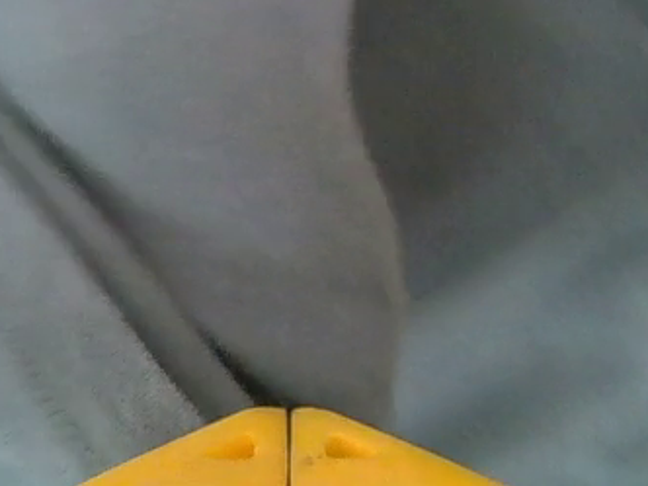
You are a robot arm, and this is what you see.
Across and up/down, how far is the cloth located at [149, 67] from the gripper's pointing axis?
left 0.028 m; up 0.025 m
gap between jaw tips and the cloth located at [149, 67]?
0.079 m
